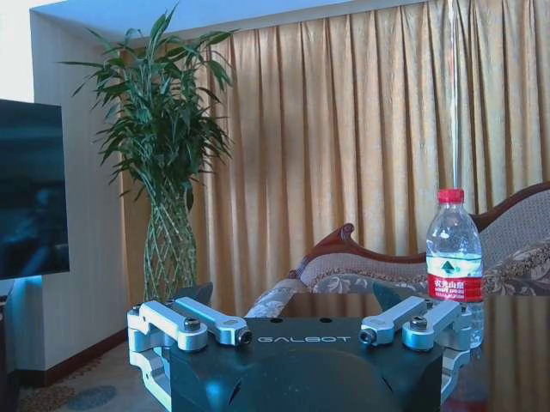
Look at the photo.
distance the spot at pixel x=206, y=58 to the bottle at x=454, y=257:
2.6 m
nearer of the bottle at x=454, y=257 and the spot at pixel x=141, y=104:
the bottle at x=454, y=257
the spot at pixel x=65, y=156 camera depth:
2.2 m
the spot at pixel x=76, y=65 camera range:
2.3 m
